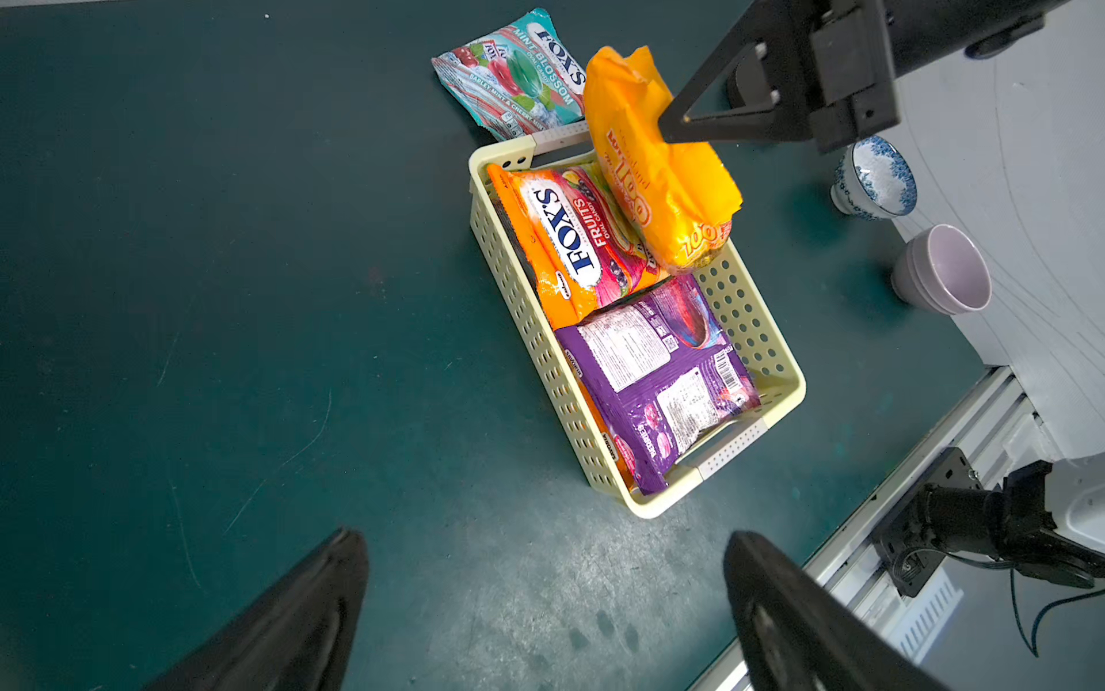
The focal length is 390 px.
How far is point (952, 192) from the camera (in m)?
0.551
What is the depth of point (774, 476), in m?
0.408
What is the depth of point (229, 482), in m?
0.272
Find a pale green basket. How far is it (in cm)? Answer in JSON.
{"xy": [731, 291], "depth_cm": 37.5}
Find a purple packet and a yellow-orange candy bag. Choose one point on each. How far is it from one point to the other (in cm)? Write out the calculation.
Purple packet: at (658, 365), depth ≈ 31.4 cm
Yellow-orange candy bag: at (677, 193), depth ≈ 24.8 cm
Difference in the image plane ≈ 10.9 cm
Depth difference = 31.4 - 24.8 = 6.6 cm
Straight-line distance = √(difference in the image plane² + depth difference²) = √(10.9² + 6.6²) = 12.7 cm
